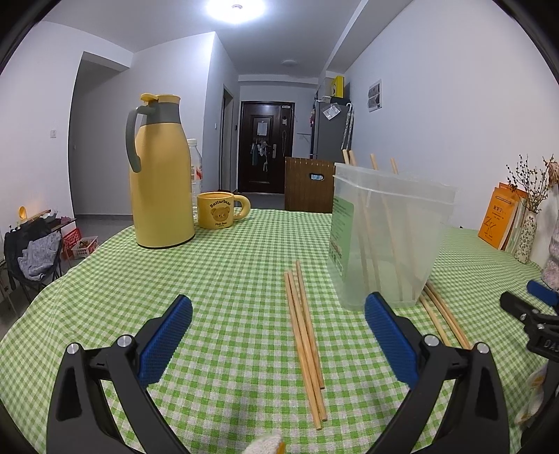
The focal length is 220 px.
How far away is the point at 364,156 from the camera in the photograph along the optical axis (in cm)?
234.8

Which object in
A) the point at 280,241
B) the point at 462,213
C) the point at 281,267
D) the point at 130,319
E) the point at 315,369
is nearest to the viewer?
the point at 315,369

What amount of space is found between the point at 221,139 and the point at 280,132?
160.4cm

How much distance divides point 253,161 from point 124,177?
2823 millimetres

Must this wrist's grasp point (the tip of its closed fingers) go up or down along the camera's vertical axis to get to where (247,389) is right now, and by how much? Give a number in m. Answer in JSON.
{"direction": "down", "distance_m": 0.100}

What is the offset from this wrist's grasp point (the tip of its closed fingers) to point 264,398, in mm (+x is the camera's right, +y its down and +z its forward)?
(-11, 104, 15)

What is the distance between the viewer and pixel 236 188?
15.265 ft

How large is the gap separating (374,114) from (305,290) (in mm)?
2418

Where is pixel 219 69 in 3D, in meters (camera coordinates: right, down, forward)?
(-0.855, -2.464, 2.387)

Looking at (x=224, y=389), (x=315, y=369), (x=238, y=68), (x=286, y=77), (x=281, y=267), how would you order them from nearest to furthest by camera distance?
(x=224, y=389) < (x=315, y=369) < (x=281, y=267) < (x=238, y=68) < (x=286, y=77)

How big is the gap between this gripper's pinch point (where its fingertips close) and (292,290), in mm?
173

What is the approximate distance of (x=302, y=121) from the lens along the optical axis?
13.925ft

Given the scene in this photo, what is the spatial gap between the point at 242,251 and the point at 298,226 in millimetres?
207

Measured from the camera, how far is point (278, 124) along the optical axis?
14.076ft

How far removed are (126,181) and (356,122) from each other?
3388 mm

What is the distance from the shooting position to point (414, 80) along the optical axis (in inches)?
43.43

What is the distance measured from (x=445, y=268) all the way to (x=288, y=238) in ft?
1.235

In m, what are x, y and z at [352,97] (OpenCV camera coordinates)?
(1.113, -2.041, 2.563)

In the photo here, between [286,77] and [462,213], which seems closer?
[462,213]

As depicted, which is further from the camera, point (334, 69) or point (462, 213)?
point (334, 69)

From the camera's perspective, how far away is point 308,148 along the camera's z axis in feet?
14.681

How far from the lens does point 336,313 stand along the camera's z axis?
25.8cm

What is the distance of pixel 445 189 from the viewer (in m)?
0.191

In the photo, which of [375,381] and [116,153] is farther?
[116,153]

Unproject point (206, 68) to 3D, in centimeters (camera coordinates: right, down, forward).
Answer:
(-89.6, -211.6, 200.3)

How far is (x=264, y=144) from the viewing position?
14.602 feet

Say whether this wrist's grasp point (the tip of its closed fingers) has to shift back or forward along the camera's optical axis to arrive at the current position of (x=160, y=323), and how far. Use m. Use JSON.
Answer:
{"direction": "back", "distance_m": 0.051}
